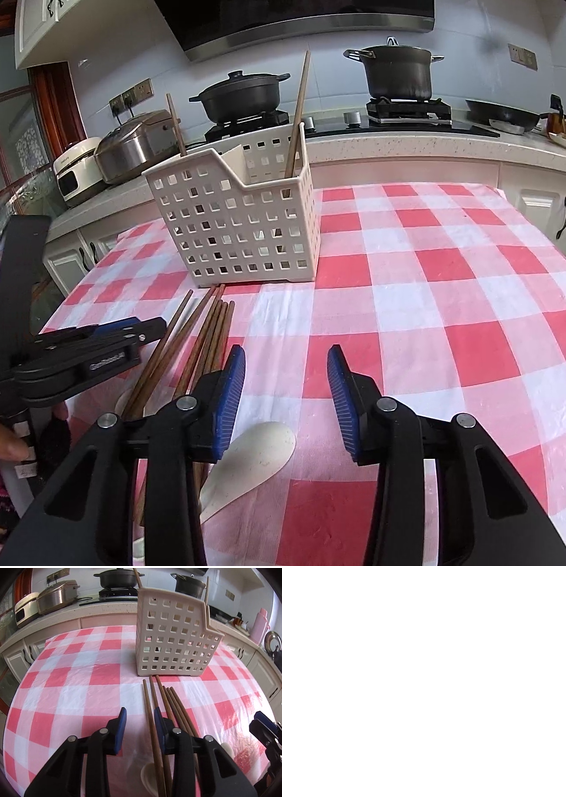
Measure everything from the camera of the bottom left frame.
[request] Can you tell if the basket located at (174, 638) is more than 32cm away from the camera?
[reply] No
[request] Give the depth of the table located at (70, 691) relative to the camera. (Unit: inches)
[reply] The table located at (70, 691) sits about 6.4in away.
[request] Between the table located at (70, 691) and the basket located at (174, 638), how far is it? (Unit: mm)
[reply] Just about 190mm.
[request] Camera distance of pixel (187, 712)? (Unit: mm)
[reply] Looks like 157mm.
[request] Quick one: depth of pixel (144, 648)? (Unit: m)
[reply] About 0.153m.
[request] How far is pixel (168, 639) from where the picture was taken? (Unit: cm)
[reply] It's about 14.3cm away.
